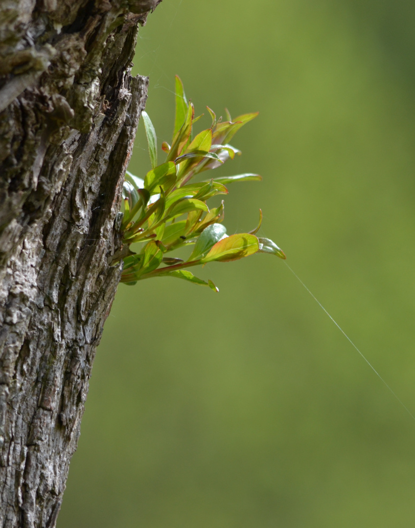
<question>40 mm of clearance, enough for the leafy sprout?</question>
<answer>no</answer>
<question>Estimate the camera's range to the glossy leaf seen at (179, 105). No need to be exact. Tell me briefly.</question>
<answer>It's 235 mm away.</answer>
